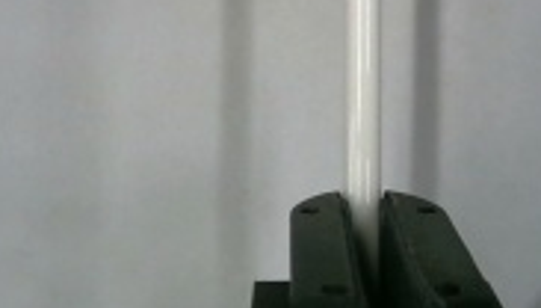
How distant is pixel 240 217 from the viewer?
6.32 inches

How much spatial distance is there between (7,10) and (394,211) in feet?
0.41

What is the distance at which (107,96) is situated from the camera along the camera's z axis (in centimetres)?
16.6

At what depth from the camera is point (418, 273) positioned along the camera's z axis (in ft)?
0.25

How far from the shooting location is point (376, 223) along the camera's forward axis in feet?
0.30

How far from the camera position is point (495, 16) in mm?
154

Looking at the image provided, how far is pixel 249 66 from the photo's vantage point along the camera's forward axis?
0.529ft

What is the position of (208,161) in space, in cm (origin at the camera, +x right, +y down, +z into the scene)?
(-1.5, 0.2, 16.2)

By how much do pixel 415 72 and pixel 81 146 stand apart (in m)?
0.09

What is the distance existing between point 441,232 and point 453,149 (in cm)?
7.4

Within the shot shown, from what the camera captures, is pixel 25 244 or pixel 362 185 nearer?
pixel 362 185

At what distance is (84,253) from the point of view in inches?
6.51

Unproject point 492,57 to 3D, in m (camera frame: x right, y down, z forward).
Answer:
(0.054, -0.023, 0.154)

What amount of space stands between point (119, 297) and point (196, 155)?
41mm

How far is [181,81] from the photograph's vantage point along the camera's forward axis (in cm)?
16.3

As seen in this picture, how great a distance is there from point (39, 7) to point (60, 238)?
0.06 meters

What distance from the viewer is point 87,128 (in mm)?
166

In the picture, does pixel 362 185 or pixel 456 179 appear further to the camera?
pixel 456 179

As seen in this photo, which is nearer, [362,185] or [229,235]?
[362,185]

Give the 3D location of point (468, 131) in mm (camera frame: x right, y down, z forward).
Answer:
(48, -5, 154)
